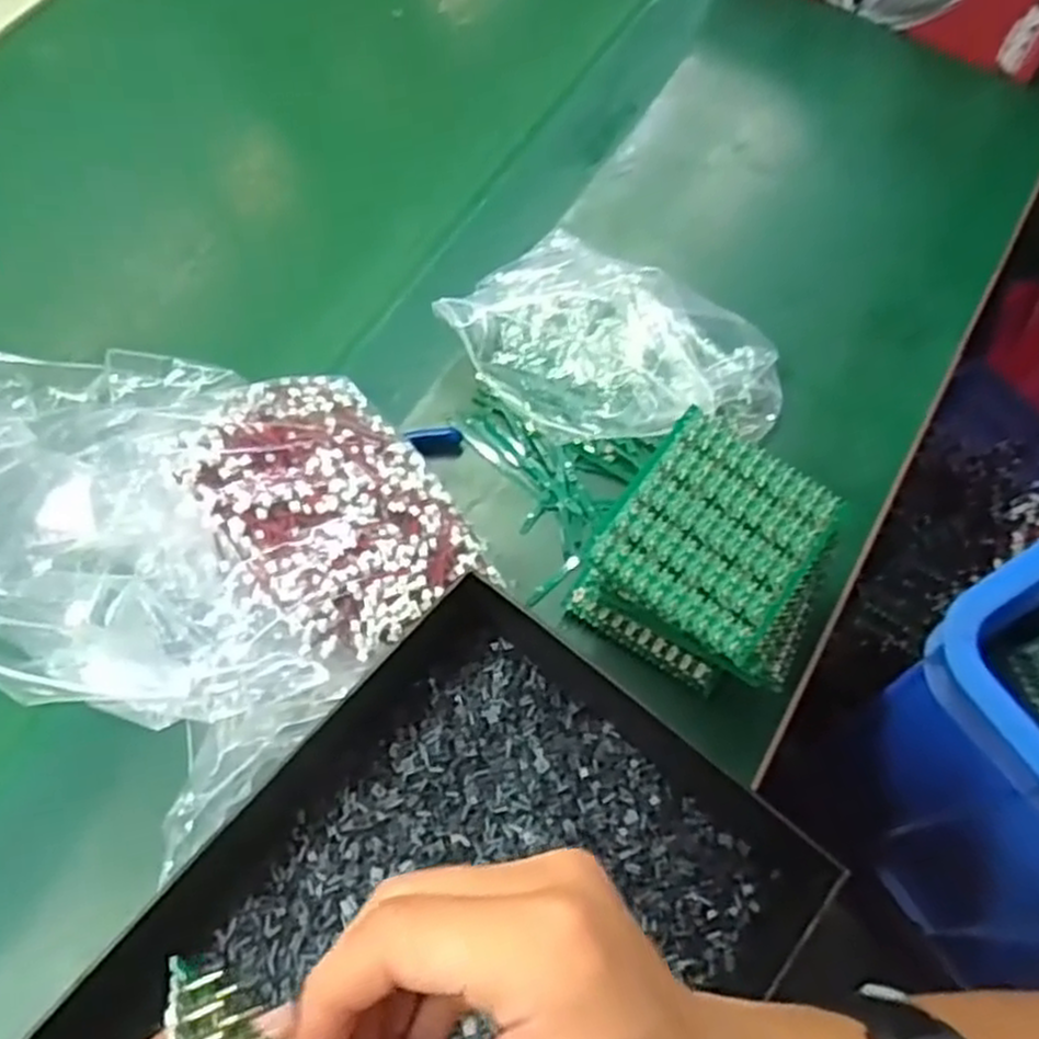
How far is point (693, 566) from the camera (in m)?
0.362
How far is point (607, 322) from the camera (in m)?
0.458
